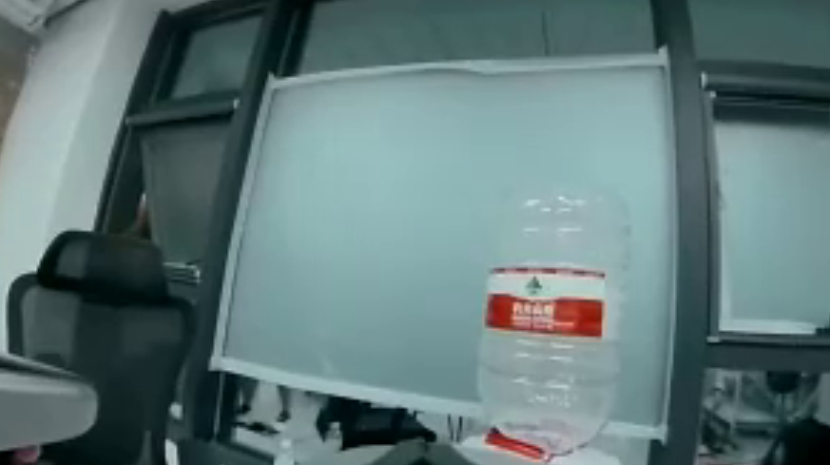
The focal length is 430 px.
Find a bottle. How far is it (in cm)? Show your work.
Position in the image: (549, 375)
Edges: (485, 317), (616, 327)
Size in the image = sqrt((616 - 485)^2 + (327 - 317)^2) = 131 px
Actual size ≈ 20.0 cm
Depth = focal length * actual size / size in the image = 430 * 20.0 / 131 = 65.6 cm
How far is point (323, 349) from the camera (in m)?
1.440
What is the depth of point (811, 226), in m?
1.026
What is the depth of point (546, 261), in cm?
63.2
